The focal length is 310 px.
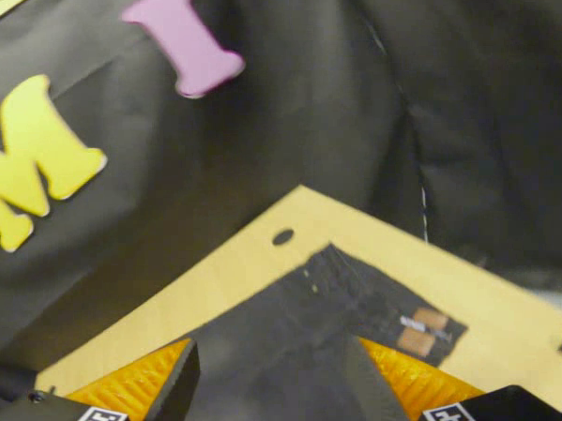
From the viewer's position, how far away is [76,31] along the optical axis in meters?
0.397

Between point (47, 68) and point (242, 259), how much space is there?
0.623m

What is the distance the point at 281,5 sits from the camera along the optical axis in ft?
1.837

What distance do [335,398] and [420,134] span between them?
821 mm

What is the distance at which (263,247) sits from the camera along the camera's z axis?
618mm

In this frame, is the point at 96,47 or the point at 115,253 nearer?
the point at 96,47

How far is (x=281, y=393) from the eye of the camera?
1.064 feet

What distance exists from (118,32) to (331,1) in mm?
512

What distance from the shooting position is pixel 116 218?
56.6 cm

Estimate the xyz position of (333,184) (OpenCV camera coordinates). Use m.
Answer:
(0.138, -0.078, 0.782)

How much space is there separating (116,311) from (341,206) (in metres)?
0.621

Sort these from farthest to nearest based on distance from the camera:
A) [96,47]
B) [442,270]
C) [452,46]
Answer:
[452,46] → [96,47] → [442,270]

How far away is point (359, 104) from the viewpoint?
2.350 feet

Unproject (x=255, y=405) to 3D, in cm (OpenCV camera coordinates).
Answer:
(-3.1, 29.2, 32.0)

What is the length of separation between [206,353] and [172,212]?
1.129 feet

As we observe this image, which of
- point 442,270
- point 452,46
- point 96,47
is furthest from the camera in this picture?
point 452,46

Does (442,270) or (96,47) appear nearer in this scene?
(442,270)

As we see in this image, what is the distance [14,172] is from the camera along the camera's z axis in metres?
0.437

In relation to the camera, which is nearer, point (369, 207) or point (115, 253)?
point (115, 253)

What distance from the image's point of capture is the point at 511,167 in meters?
0.671

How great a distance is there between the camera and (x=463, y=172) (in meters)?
0.810

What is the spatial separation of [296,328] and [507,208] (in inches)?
32.01

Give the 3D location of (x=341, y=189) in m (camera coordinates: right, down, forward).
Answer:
(0.163, -0.063, 0.791)
